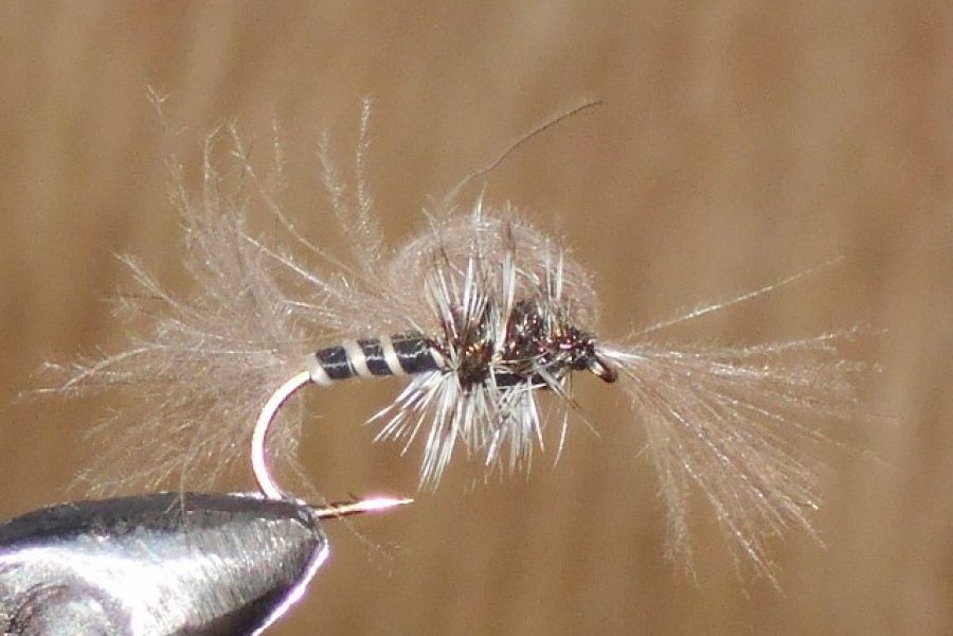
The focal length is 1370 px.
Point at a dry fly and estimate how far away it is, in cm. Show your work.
Pixel: (446, 357)
Opposite edges: (122, 300), (846, 414)
Apparent span = sqrt((846 - 122)^2 + (414 - 300)^2) = 733 px
True span ≈ 1.8 cm
Depth = focal length * true span / apparent span = 1370 * 1.8 / 733 = 3.4 cm
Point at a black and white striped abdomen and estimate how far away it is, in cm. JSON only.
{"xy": [374, 358], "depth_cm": 3.2}
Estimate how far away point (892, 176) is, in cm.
3.6
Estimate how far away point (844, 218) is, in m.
0.036
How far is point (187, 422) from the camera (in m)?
0.034
